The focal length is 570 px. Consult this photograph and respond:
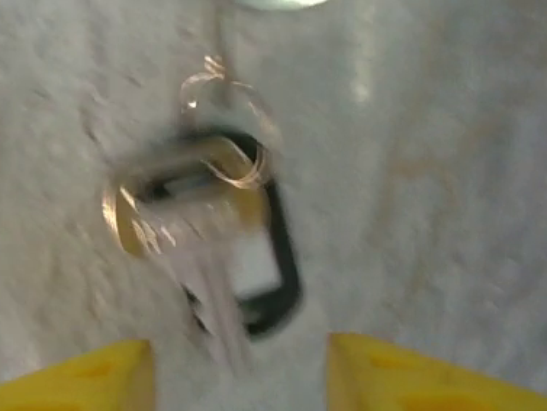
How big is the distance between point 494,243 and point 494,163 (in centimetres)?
2.3

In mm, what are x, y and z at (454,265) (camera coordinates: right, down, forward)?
(41, 13, 135)

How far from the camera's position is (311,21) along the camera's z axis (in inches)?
3.49

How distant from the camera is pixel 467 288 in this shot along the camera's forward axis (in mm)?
141

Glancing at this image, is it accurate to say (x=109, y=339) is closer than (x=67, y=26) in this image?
No

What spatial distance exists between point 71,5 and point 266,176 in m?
0.042

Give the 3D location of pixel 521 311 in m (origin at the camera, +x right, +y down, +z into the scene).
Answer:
(0.064, 0.027, 0.155)

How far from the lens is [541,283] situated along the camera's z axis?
0.152 metres

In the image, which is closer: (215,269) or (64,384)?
(64,384)

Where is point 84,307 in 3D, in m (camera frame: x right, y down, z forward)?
(-0.034, 0.018, 0.101)

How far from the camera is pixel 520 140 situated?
4.77 inches

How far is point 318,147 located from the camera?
10.2cm

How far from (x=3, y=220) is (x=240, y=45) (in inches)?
1.81

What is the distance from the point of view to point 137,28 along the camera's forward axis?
79 millimetres

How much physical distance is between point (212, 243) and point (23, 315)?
35mm

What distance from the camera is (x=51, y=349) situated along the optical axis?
10.3cm

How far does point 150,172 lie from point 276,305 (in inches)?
1.53

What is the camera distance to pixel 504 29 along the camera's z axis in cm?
10.4

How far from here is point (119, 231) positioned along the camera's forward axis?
0.093 metres

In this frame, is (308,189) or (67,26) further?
(308,189)

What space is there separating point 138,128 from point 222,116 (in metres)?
0.014
